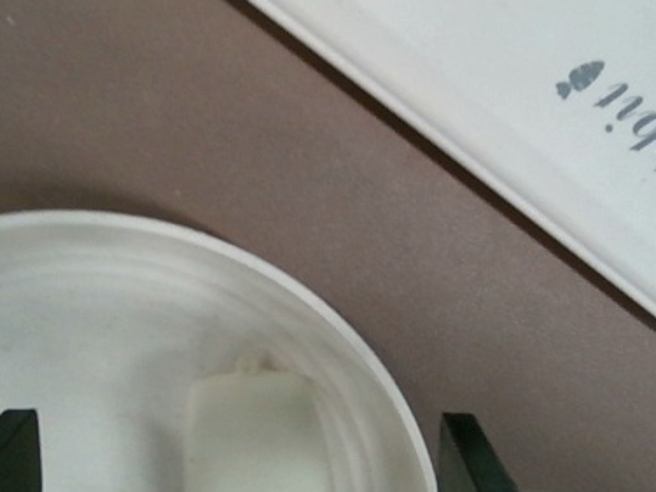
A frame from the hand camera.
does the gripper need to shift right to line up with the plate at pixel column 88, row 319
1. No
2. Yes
1. No
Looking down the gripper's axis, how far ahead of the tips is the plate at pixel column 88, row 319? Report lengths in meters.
0.022m
